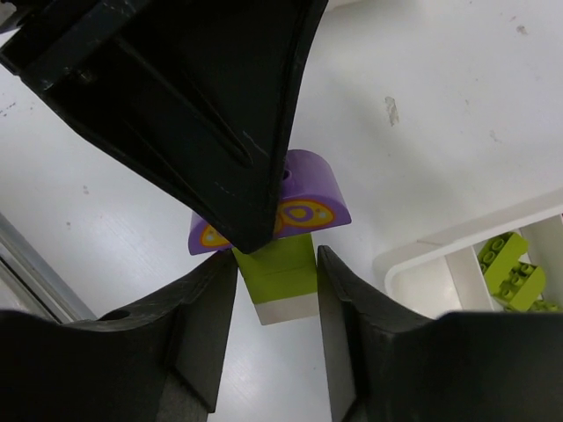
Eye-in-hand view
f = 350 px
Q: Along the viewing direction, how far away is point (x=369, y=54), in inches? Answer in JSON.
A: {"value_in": 15}
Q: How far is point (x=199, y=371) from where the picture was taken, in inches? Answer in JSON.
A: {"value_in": 3}
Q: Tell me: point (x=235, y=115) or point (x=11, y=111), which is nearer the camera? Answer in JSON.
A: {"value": "point (x=235, y=115)"}
